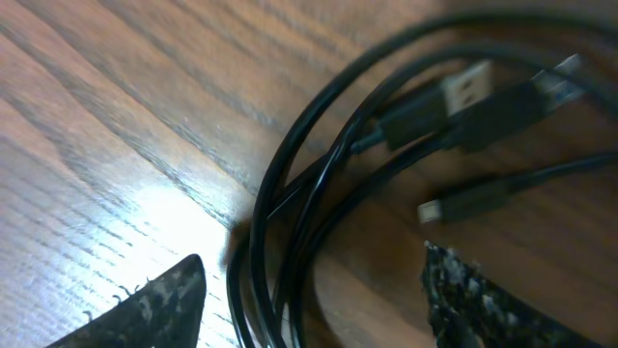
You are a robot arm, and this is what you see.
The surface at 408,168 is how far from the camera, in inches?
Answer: The depth is 4 in.
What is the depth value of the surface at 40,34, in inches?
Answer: Its depth is about 4 in.
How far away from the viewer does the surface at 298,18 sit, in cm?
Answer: Around 11 cm.
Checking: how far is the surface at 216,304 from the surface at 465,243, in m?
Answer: Roughly 0.09 m.
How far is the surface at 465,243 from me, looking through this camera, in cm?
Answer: Close to 11 cm.
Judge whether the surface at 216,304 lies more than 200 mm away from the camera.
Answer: no
